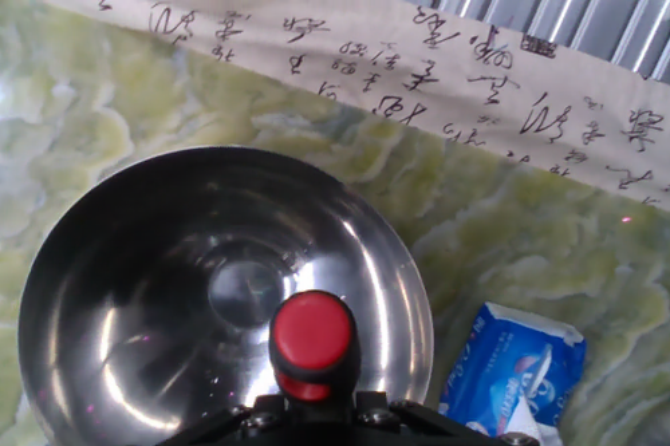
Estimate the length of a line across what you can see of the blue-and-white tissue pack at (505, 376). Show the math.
Physical size: about 10.8 cm
Endpoints: (460, 355), (566, 404)
Size in the image = sqrt((566 - 460)^2 + (404 - 355)^2) = 117 px
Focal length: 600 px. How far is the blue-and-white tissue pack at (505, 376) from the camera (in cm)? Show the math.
Depth = focal length * physical size / size in the image = 600 * 10.8 / 117 = 55.4 cm
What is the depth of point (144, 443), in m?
0.42
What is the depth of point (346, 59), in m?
0.48
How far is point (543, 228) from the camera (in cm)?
54.5
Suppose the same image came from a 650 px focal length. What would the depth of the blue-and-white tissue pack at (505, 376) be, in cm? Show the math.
Depth = focal length * physical size / size in the image = 650 * 10.8 / 117 = 60.0 cm
